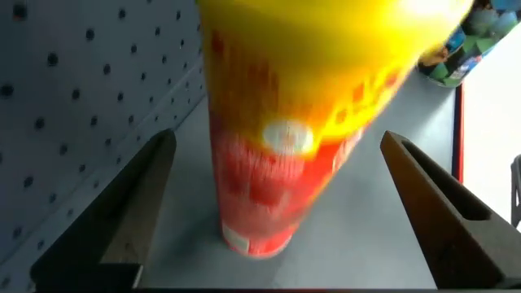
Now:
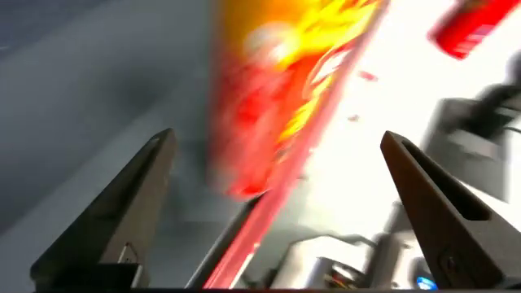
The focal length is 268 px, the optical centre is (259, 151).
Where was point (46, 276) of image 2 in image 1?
on the gripper
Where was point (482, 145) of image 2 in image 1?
out of view
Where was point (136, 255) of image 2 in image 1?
on the gripper
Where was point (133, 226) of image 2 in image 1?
on the gripper
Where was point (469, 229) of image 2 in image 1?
on the gripper
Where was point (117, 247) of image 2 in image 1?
on the gripper
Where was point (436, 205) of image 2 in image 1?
on the gripper
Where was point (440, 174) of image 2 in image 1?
on the gripper
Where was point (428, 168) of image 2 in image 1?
on the gripper
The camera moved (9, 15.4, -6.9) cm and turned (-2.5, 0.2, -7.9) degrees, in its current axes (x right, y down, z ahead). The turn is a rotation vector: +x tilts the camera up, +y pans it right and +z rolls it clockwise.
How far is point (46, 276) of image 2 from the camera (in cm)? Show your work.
Same point in image 1: it moves with the camera, so can't triangulate
Estimated depth ≈ 6.2 cm
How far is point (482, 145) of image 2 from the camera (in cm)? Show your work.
Same point in image 1: out of view, so can't triangulate
Estimated depth ≈ 41.7 cm
